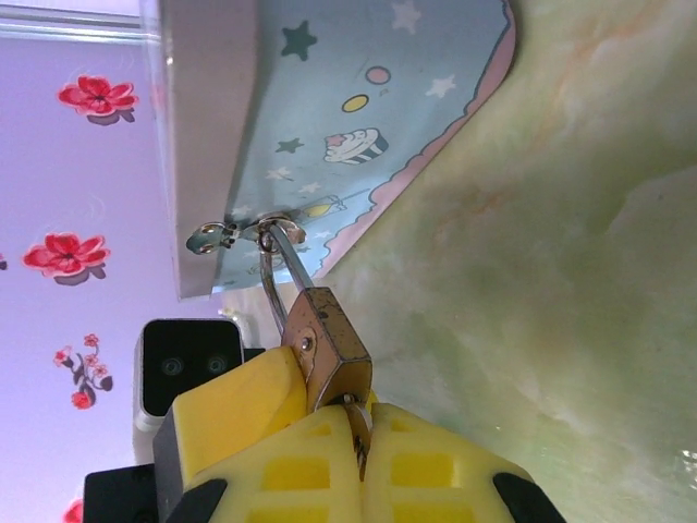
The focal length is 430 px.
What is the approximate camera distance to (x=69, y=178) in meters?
0.693

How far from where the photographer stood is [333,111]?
0.096 m

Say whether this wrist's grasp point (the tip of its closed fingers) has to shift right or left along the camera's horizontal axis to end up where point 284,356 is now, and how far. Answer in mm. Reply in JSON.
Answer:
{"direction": "left", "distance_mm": 18}

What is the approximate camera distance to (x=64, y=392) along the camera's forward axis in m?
0.659

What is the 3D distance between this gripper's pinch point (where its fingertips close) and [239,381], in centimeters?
3.1

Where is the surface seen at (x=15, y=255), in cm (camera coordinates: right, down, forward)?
(-52.4, -1.1, 65.5)

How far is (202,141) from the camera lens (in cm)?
9.4

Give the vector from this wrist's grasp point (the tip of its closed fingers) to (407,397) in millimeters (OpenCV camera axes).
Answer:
(21, 18, 78)

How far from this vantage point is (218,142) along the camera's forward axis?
0.314 feet

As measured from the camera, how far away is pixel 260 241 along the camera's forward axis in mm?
140

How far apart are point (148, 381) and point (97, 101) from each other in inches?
28.94

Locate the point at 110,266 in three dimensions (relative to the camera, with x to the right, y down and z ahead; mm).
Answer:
(-402, 7, 703)

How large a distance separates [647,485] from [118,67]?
0.894 m

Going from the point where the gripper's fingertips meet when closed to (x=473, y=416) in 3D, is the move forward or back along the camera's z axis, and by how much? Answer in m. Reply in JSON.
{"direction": "forward", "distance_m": 0.041}

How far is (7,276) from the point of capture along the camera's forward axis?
0.648m

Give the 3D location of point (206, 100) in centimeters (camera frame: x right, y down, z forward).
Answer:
(-2.8, -3.1, 8.2)

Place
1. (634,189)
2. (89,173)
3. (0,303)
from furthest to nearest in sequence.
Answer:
(89,173), (0,303), (634,189)

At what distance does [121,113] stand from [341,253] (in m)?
0.716

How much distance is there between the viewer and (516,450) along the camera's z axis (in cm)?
11.8

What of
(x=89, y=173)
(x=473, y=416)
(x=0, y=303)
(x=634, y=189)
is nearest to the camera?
(x=634, y=189)

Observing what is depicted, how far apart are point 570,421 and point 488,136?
2.90 inches

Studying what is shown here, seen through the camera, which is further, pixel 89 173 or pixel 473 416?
pixel 89 173

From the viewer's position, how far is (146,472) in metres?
0.139

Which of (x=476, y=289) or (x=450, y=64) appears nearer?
(x=450, y=64)

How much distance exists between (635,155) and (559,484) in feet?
0.265

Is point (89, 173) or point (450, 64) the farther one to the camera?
point (89, 173)

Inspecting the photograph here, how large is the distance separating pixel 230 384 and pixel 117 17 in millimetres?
853
